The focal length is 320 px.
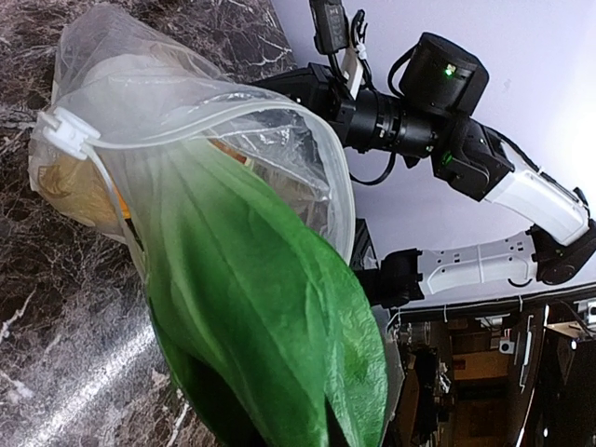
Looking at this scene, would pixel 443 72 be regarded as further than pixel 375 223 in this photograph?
No

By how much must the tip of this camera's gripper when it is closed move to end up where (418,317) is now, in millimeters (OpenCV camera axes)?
(346, 197, 703)

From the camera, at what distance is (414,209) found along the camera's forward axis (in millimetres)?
705

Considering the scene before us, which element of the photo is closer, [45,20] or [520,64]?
[45,20]

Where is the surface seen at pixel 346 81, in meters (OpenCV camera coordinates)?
(0.048, -0.121, 0.249)

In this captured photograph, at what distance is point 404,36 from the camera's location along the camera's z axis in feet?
1.777

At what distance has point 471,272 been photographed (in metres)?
0.433

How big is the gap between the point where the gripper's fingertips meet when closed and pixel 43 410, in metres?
0.192

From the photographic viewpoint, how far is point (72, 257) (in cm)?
19.3

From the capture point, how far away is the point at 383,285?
509 millimetres

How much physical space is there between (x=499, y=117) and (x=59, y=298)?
0.736 metres

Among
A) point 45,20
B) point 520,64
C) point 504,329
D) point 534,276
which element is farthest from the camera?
point 504,329

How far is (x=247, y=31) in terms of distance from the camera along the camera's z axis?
0.440 meters

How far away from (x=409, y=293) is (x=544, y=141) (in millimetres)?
445

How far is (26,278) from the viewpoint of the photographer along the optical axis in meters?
0.160

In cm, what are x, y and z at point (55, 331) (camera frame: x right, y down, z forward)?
(-16.2, 7.3, 17.0)

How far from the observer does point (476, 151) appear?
26.7 centimetres

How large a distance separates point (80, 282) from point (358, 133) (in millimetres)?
261

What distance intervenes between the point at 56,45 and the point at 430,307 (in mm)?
902

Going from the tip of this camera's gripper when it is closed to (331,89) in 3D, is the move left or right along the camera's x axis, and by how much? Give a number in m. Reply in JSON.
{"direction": "right", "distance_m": 0.032}

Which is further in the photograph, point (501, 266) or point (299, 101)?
point (501, 266)

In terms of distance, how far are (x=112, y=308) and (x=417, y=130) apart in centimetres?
30.6

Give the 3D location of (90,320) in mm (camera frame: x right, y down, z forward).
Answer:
(-146, 71, 196)

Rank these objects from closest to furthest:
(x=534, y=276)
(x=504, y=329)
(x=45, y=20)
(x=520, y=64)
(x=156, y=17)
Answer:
(x=45, y=20), (x=156, y=17), (x=534, y=276), (x=520, y=64), (x=504, y=329)

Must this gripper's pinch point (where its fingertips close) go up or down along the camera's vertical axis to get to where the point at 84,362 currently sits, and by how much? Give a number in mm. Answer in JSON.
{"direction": "down", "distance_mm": 46}

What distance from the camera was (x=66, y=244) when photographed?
0.626 feet

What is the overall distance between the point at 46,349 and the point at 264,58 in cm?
49.0
